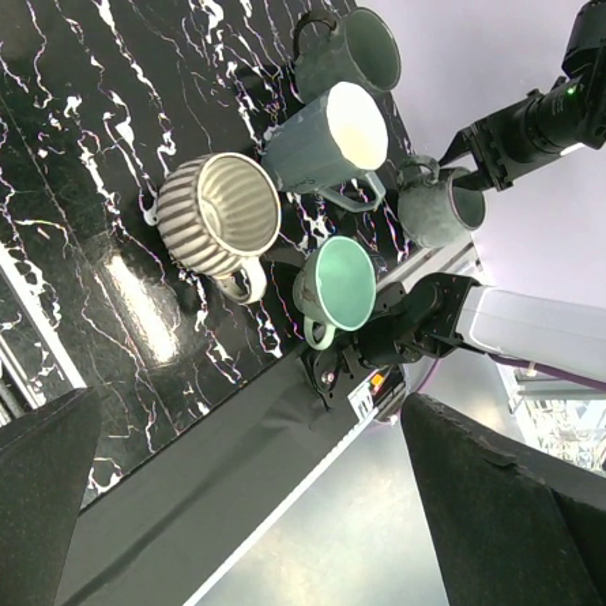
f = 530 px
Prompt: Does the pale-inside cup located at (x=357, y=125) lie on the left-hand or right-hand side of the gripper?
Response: From what I can see, right.

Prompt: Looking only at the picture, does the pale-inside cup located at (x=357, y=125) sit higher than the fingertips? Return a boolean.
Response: True.

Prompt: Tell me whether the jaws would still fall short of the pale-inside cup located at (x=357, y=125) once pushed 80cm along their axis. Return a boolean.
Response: false

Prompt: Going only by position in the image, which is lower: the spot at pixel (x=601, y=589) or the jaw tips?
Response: The spot at pixel (x=601, y=589) is lower in the image.

